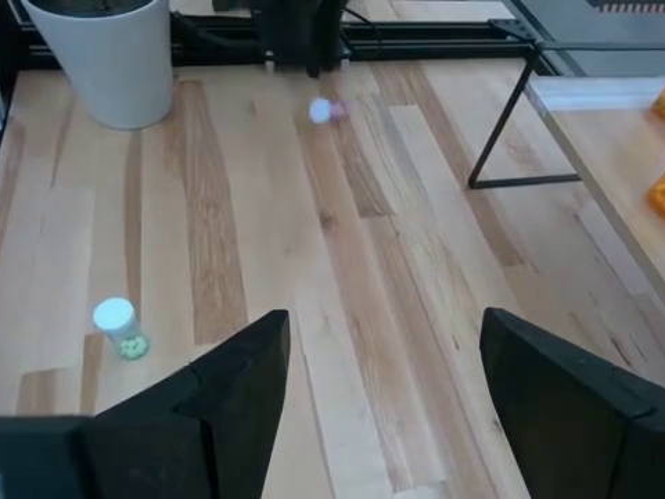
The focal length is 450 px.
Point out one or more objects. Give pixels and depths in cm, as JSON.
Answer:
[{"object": "white pot", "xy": [105, 57], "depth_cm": 43.7}, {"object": "small pink bottle", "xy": [327, 111], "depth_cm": 57.5}]

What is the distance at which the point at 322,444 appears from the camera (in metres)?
0.346

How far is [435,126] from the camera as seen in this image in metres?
0.588

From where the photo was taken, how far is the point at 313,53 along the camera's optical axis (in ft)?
1.960

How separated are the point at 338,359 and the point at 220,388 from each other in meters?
0.331

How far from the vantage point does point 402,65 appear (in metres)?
0.662

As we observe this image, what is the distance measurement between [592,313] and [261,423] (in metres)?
0.456

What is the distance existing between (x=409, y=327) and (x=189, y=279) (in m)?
0.208

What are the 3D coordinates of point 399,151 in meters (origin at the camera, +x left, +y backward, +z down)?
(-0.083, -0.551, -0.120)

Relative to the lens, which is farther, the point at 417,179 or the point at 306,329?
the point at 417,179

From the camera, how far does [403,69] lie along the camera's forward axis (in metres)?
0.657

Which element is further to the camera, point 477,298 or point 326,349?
point 477,298

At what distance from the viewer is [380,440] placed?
35.2 cm

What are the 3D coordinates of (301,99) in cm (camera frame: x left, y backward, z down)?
(4.0, -58.9, -19.6)

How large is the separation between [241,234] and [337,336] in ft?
0.466

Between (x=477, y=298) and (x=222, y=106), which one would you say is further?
(x=222, y=106)

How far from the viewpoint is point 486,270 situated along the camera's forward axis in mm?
461

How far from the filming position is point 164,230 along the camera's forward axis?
1.463 feet
